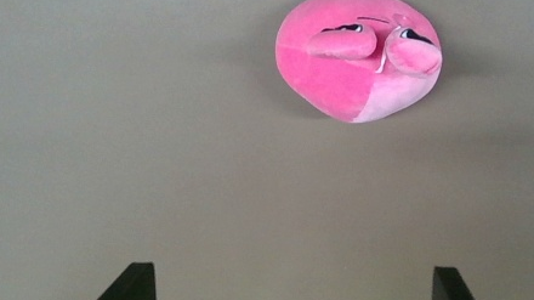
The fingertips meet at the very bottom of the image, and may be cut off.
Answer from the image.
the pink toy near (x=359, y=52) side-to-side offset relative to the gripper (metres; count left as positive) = -0.042
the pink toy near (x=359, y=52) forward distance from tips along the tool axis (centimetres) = 26.0
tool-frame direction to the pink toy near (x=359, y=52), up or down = up
